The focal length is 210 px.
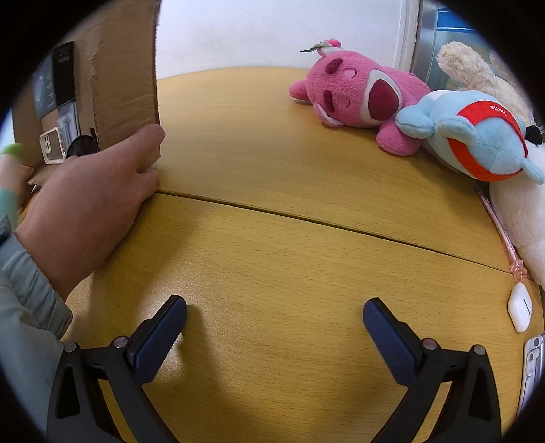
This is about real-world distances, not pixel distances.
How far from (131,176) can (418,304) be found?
0.724 feet

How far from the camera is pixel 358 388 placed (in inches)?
3.25

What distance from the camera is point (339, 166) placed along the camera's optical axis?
0.628ft

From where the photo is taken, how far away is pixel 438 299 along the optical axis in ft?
0.355

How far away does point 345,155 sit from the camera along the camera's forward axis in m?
0.203

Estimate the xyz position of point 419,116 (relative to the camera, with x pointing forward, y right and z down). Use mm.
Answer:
(156, 156, -128)

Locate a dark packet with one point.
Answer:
[56, 78]

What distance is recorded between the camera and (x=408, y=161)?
0.208m

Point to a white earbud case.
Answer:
(519, 308)

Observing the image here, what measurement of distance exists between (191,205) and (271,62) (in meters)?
0.822

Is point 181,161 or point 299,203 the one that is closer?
point 299,203

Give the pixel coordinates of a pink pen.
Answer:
[501,231]

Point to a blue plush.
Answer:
(476, 136)

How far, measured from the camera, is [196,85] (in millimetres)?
459

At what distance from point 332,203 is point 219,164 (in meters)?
0.114

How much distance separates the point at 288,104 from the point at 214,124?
5.31 inches

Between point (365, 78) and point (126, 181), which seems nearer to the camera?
point (126, 181)

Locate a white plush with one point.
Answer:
(511, 218)

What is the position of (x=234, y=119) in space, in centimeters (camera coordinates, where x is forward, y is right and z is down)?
(26.1, -5.5, -16.4)

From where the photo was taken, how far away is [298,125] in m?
0.247

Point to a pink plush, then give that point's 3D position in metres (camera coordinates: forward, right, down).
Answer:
(357,98), at (0.190, 0.097, -0.159)

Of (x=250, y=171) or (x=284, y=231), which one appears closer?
(x=284, y=231)

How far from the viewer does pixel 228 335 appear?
0.337ft
